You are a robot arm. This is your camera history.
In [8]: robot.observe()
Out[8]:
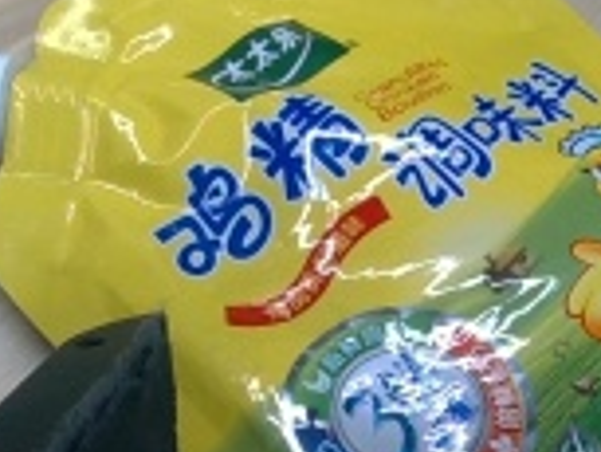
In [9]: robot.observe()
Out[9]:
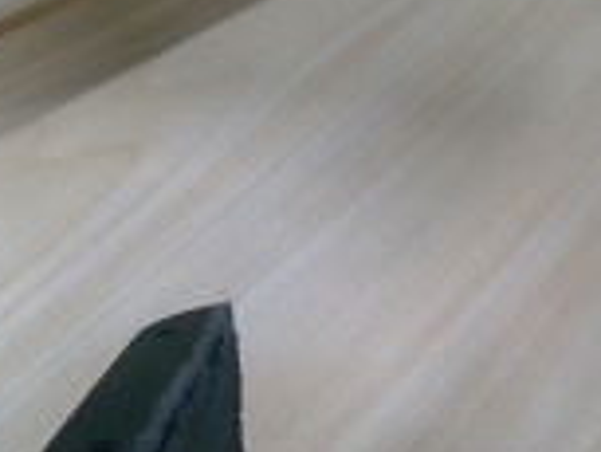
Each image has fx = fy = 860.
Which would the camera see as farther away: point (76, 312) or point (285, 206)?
Point (285, 206)
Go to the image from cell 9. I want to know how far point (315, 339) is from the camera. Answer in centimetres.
About 19.0 centimetres
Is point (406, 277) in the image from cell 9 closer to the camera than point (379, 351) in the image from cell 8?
No
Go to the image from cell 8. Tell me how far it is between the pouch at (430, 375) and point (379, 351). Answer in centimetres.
About 1.0 centimetres
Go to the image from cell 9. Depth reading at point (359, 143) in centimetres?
About 23.3 centimetres
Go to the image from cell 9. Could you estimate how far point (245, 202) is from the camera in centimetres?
About 21.3 centimetres
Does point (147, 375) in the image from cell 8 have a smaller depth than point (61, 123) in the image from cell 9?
Yes
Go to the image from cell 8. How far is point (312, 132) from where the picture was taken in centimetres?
About 17.9 centimetres
